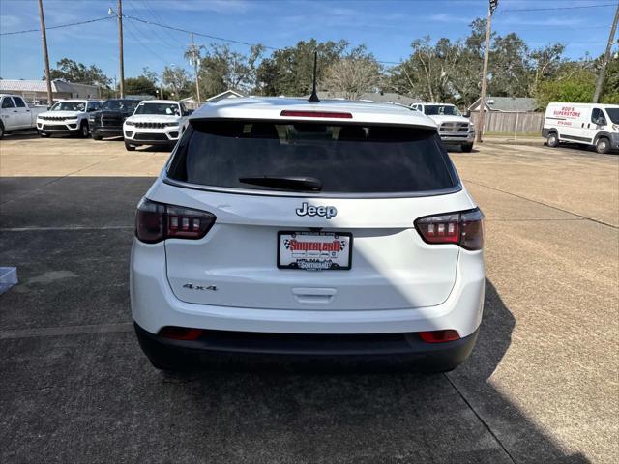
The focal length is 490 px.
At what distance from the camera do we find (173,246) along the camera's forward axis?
2350 millimetres

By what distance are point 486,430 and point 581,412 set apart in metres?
0.67

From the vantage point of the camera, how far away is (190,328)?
2.37 meters

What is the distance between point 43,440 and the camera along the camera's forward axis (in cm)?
250

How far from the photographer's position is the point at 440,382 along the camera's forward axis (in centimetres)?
318

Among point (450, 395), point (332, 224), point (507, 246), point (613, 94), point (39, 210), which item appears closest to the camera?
point (332, 224)

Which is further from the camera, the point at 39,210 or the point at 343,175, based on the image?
the point at 39,210

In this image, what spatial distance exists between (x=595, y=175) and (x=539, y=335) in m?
13.2

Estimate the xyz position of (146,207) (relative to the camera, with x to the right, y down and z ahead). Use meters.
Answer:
(-0.81, -0.12, 2.44)

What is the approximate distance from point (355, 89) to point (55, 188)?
63.0m

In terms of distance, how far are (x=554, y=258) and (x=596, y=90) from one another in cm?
3098

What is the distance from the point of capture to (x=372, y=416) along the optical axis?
279cm

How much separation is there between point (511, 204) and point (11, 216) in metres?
8.69

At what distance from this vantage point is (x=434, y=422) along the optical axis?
2.75m

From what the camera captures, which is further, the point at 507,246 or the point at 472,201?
the point at 507,246

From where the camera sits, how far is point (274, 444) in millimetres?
2531

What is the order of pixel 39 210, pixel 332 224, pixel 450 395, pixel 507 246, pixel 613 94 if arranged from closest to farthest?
pixel 332 224 → pixel 450 395 → pixel 507 246 → pixel 39 210 → pixel 613 94

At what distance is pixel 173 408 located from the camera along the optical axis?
9.18 feet

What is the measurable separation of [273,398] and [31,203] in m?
7.22

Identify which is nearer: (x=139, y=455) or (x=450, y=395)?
(x=139, y=455)

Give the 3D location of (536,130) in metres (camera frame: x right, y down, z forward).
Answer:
(21.20, -9.45, 45.78)

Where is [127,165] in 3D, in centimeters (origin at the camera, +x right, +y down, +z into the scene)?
(-517, -188, 1388)

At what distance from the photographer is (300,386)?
3.07 metres
